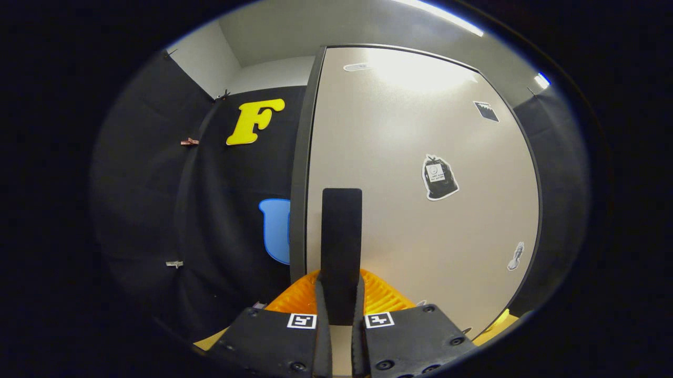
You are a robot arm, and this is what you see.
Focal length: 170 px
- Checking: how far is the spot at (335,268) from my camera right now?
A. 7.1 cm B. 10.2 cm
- B
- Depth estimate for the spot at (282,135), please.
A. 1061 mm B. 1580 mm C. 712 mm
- C
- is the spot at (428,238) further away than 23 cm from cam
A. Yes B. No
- B
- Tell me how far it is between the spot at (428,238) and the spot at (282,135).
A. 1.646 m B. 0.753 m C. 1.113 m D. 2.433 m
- B
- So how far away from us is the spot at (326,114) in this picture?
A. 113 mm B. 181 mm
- B
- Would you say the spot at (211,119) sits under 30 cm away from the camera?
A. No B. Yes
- A
